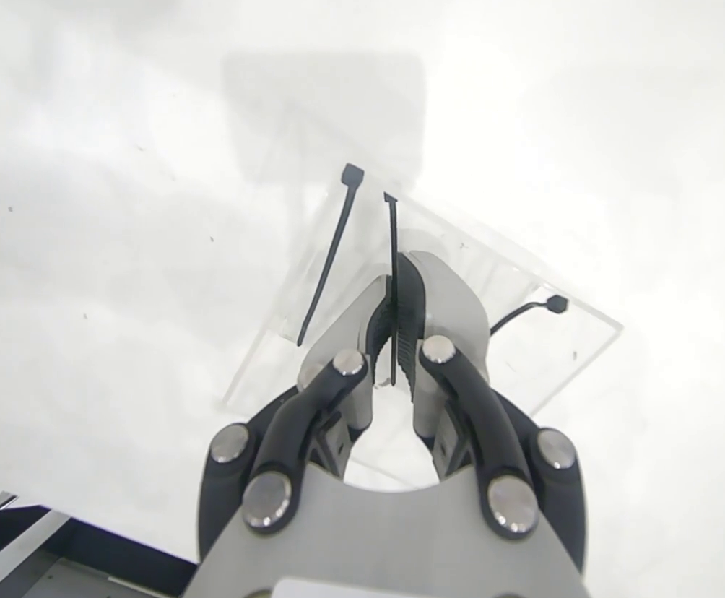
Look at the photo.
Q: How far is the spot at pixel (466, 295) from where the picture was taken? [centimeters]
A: Roughly 9.8 cm from the viewpoint.
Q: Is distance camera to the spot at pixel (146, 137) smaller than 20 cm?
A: yep
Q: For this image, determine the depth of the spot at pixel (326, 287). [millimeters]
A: Somewhere near 139 mm.
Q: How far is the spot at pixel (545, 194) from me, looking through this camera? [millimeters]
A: Depth: 113 mm.
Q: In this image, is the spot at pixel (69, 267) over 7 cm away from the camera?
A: yep
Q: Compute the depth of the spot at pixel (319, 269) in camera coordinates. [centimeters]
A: It's roughly 13.6 cm from the lens.
